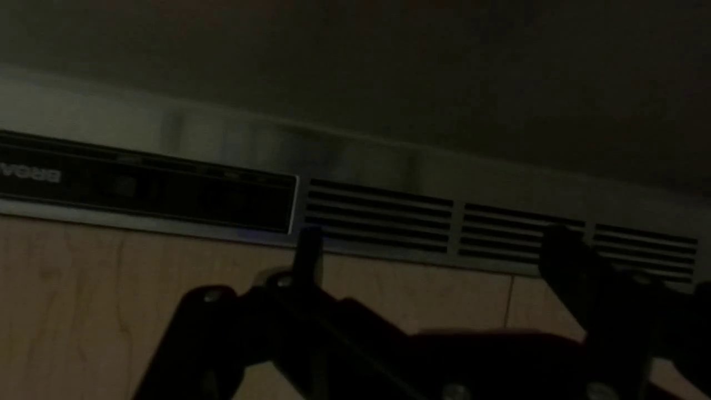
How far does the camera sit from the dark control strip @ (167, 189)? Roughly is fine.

195mm

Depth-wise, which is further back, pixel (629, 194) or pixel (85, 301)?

Pixel (629, 194)

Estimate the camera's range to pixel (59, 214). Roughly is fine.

186mm

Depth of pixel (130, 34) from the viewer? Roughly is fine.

149mm

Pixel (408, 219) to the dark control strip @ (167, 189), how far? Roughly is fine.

123mm

